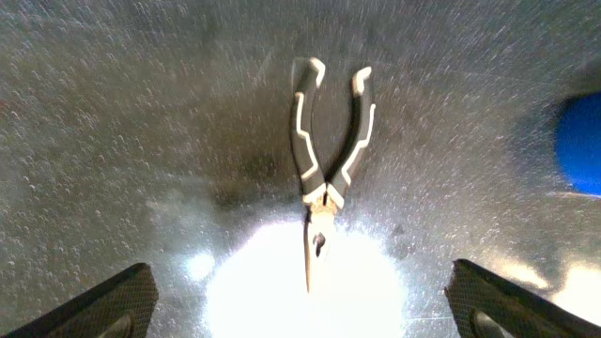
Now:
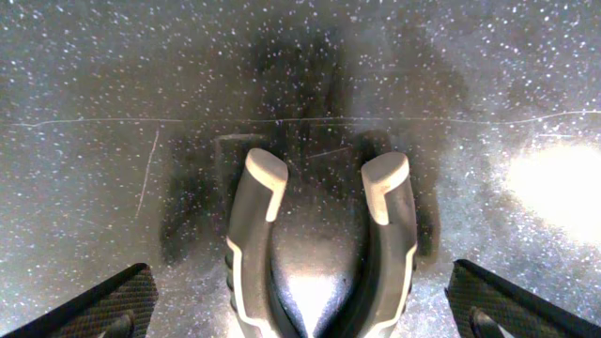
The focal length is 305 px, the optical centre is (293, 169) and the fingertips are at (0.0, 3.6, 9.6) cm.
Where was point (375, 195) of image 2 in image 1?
[358, 78]
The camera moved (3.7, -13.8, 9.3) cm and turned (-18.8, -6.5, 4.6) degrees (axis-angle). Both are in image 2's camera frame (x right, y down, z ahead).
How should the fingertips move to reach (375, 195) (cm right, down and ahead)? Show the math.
Match in image 1: (358, 78)
Lens distortion: small
With the camera's turn undone = (358, 78) rotated by (18.8, 6.5, -4.6) degrees = (397, -62)
Disparity in y = -62 - 195 = -257 px
Pixels from centre = -62 - 169 = -231 px
Depth = (focal length * move down - pixels from centre * move ahead) / disparity = (305 * (-13.8) - (-231) * 9.3) / (-257) = (-4209 - (-2148.3)) / (-257) = -2060.7 / (-257) = 8.0 cm
Right of the camera = (x - centre x) * depth / focal length = (375 - 293) * 8.0 / 305 = 2.2 cm
Down from the camera = (y - centre y) * depth / focal length = (195 - 169) * 8.0 / 305 = 0.7 cm
Offset = (right, down, depth) - fingertips = (2.2, 0.7, 8.0) - (0.0, 3.6, 9.6) = (2.2, -2.9, -1.6) cm
Between the fingers? no
